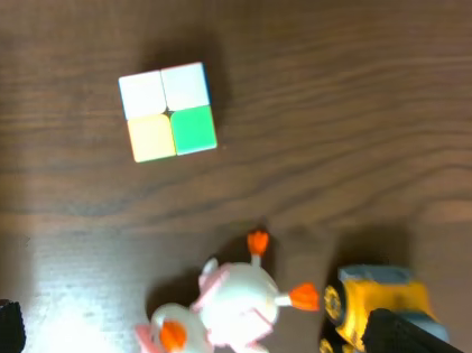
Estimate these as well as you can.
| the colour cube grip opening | 4.9cm |
